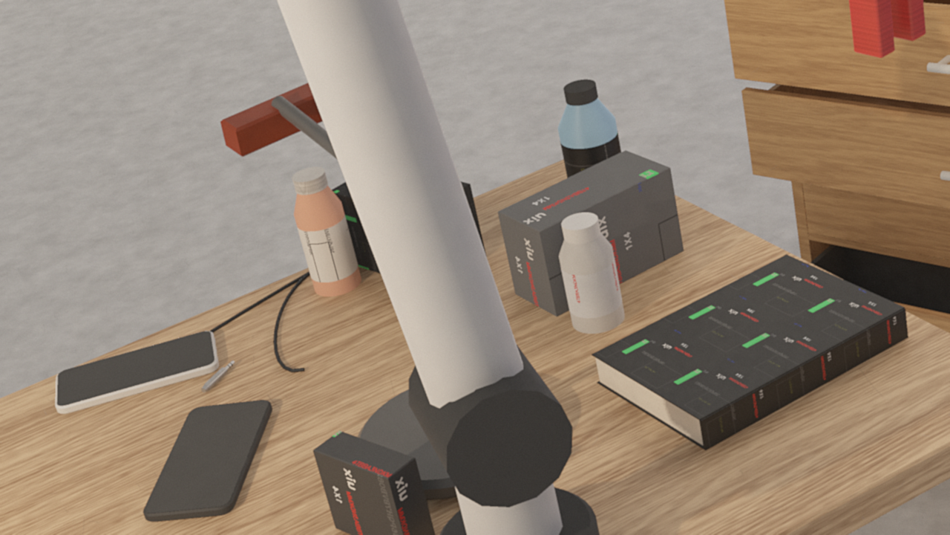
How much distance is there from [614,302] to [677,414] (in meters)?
0.175

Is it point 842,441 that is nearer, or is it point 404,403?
point 842,441

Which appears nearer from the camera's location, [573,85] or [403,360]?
[403,360]

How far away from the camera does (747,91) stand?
229.1 centimetres

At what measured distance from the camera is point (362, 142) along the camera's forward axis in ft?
3.177

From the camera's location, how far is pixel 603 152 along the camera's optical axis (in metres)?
1.566

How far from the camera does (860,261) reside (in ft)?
8.349

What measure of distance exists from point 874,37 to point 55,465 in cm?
74.8

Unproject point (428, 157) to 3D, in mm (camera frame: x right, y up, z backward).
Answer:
(-27, 63, -983)

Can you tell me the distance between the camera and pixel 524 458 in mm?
1063

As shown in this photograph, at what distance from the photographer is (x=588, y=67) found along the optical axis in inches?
160.86

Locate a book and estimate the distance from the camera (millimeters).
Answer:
(749, 349), 1294 millimeters

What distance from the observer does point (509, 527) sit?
1.099m

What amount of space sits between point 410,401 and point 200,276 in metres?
2.441

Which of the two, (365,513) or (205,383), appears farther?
(205,383)

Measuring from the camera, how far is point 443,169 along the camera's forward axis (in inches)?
39.09

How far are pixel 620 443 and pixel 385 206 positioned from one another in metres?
0.360

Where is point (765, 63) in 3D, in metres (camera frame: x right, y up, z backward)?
(0.379, 0.266, -2.233)

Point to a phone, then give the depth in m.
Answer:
(136, 371), 1.497 m
